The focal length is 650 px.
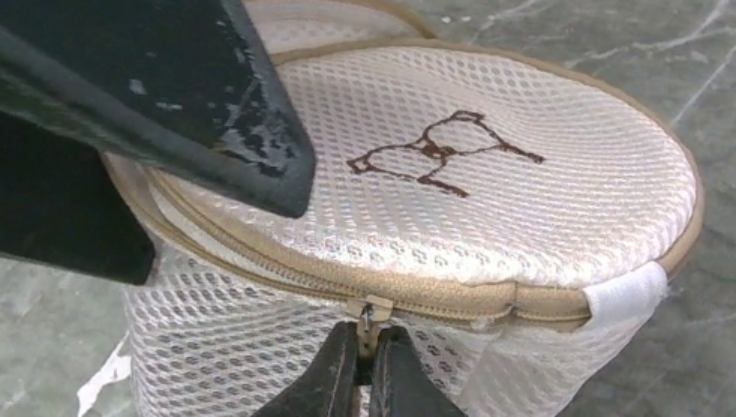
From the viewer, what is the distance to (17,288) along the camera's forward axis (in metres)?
0.316

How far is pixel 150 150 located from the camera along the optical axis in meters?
0.090

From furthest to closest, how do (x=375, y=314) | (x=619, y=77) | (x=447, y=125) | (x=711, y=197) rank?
1. (x=619, y=77)
2. (x=711, y=197)
3. (x=447, y=125)
4. (x=375, y=314)

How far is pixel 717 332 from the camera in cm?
27.2

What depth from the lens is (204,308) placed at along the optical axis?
0.164 m

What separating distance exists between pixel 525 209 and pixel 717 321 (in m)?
0.175

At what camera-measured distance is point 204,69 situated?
0.098 meters

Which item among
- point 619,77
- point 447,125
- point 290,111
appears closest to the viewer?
point 290,111

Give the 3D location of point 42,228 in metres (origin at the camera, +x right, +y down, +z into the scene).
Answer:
(-0.079, 0.005, 0.162)

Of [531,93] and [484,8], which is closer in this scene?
[531,93]

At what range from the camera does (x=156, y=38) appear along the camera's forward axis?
0.094 metres

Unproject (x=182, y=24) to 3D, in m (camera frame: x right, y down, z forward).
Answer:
(-0.027, -0.026, 0.097)

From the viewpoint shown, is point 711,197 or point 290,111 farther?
point 711,197

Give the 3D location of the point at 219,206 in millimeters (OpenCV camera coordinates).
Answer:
(-31, 0, 139)

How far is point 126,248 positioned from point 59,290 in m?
0.167

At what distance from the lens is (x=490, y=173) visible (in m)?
0.159

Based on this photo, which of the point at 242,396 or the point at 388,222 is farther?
the point at 242,396

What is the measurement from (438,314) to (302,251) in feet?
0.101

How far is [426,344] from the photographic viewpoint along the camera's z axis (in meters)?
0.141

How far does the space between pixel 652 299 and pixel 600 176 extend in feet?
0.115

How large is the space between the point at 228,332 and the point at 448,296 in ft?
0.202

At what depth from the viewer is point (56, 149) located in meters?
0.168

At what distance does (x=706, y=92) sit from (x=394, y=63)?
219mm
